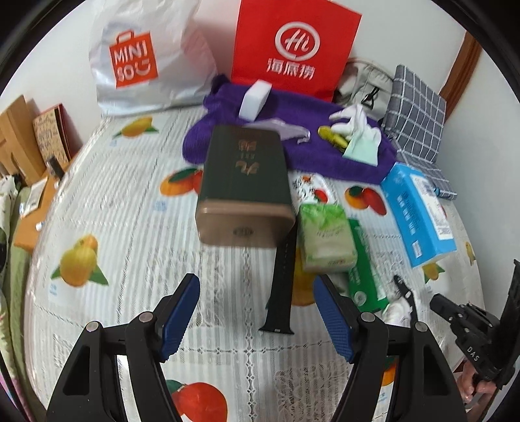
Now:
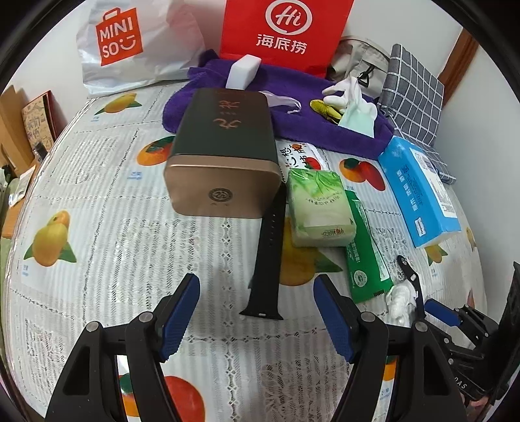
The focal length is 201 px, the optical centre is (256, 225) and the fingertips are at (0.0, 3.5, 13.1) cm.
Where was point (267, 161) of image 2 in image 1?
[283, 204]
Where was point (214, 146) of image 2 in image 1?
[238, 192]
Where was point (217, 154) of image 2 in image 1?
[240, 198]
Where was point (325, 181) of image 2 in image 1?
[331, 215]
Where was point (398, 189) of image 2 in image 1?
[398, 213]
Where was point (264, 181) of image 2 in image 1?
[280, 222]
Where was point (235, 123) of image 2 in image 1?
[255, 167]
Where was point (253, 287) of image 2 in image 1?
[269, 308]
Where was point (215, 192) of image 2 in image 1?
[239, 230]
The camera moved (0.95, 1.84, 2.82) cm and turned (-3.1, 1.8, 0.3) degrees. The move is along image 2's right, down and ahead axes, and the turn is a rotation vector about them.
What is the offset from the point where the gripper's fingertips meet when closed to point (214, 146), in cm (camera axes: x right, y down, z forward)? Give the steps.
Match in image 1: (238, 192)
Lens distortion: too large to triangulate
Depth ≈ 12.5 cm
Right of the camera ≈ -2.8 cm
Down from the camera ≈ -5.3 cm
From the fingertips = (right, down, depth) - fingertips = (-2.8, -5.3, 12.5) - (0.0, 3.5, 13.1) = (-2.8, -8.8, -0.6) cm
Between the fingers? no
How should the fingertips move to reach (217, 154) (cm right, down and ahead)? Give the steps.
Match in image 1: (240, 198)
Lens distortion: too large to triangulate
Depth ≈ 12.2 cm
Right of the camera ≈ -2.5 cm
Down from the camera ≈ -4.6 cm
From the fingertips = (right, down, depth) - fingertips = (-2.5, -4.6, 12.2) - (0.0, 3.5, 13.1) = (-2.5, -8.1, -0.9) cm
Between the fingers? no
